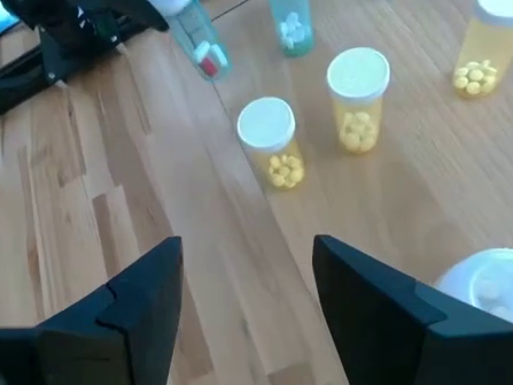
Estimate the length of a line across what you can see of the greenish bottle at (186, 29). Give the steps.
True size ≈ 2.7 cm
Opposite edges: (173, 39), (208, 14)
Size in the image = √((208 − 173)² + (39 − 14)²) = 43 px
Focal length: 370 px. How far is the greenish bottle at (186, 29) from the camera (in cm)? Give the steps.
Depth = focal length × true size ÷ size in the image = 370 × 2.7 ÷ 43 = 23.2 cm
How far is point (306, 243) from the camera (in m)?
0.205
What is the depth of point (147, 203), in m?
0.426
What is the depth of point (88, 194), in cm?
45.9
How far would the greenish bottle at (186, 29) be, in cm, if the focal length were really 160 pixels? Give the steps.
Depth = focal length × true size ÷ size in the image = 160 × 2.7 ÷ 43 = 10.0 cm
